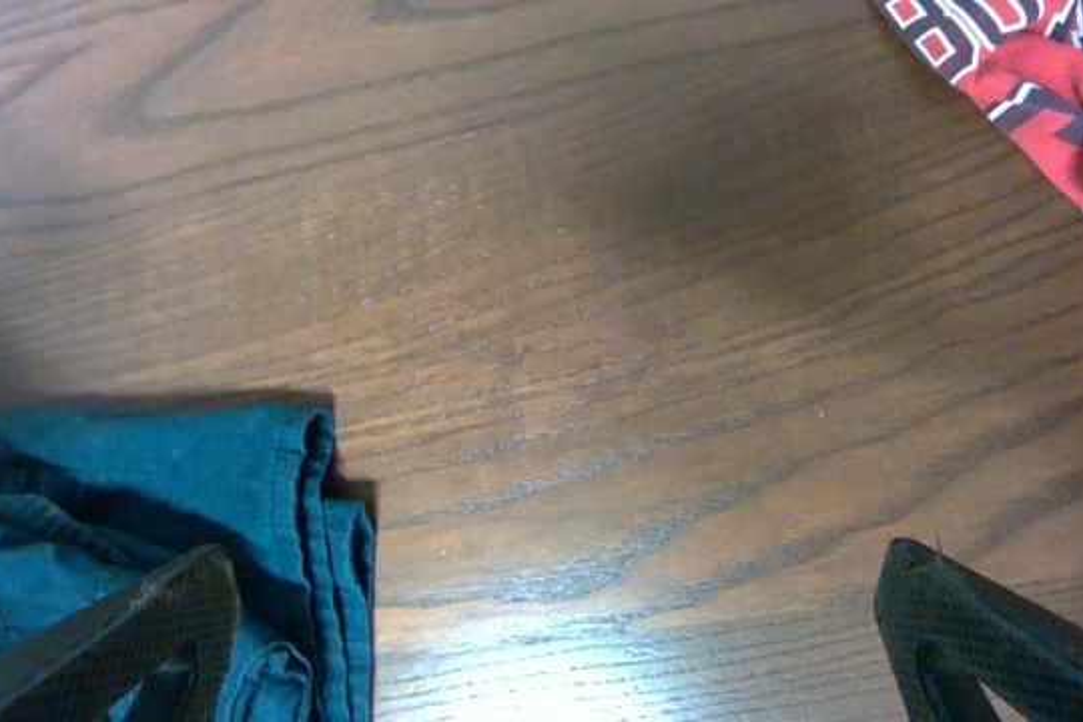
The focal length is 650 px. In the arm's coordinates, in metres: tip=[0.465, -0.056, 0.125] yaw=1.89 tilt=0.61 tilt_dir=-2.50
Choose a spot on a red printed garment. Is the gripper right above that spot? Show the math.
Red printed garment: pixel (1019, 51)
Going straight down, the gripper lands at: (636, 517)
Gap right in the image ≈ 0.120 m
Gap up in the image ≈ 0.144 m
Image right, in the arm's axes = (cos(yaw), sin(yaw)) = (cos(1.89), sin(1.89)) = (-0.314, 0.949)
Image up, in the arm's axes = (-sin(yaw), cos(yaw)) = (-0.949, -0.314)
Move = gap right * image right + gap up * image up = 0.120 * (-0.314, 0.949) + 0.144 * (-0.949, -0.314) = (-0.174, 0.069) m
Goal = tip + move = (0.465, -0.056) + (-0.174, 0.069) = (0.291, 0.013) m
Length of the move = sqrt((-0.174)^2 + 0.069^2) = 0.187 m
Lined up (within 0.02 m)? 0.187 >= 0.02, so no
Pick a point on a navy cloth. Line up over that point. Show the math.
Navy cloth: pixel (69, 498)
Going straight down, the gripper lands at: (636, 517)
Gap right in the image ≈ -0.233 m
Gap up in the image ≈ 0.001 m
Image right, in the arm's axes = (cos(yaw), sin(yaw)) = (cos(1.89), sin(1.89)) = (-0.314, 0.949)
Image up, in the arm's axes = (-sin(yaw), cos(yaw)) = (-0.949, -0.314)
Move = gap right * image right + gap up * image up = -0.233 * (-0.314, 0.949) + 0.001 * (-0.949, -0.314) = (0.072, -0.221) m
Goal = tip + move = (0.465, -0.056) + (0.072, -0.221) = (0.537, -0.277) m
Length of the move = sqrt(0.072^2 + (-0.221)^2) = 0.232 m
Lined up to begin with (within 0.02 m)? 0.232 >= 0.02, so no
